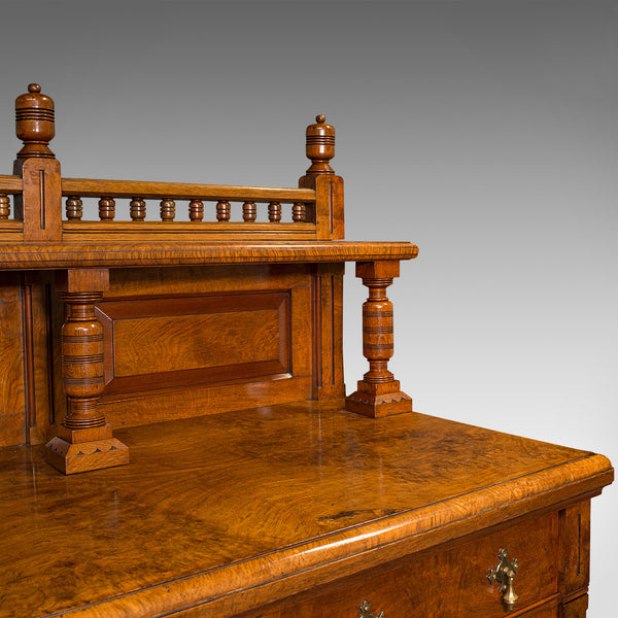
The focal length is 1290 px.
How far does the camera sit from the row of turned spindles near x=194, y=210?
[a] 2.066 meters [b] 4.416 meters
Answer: a
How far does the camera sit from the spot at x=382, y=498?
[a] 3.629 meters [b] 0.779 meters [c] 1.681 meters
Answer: c
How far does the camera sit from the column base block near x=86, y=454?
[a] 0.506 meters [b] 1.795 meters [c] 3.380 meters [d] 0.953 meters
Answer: b
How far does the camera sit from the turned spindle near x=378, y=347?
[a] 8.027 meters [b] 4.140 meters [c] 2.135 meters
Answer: c
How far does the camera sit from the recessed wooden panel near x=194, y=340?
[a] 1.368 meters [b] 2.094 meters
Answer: b
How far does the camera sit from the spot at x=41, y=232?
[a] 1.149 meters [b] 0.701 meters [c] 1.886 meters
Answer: c
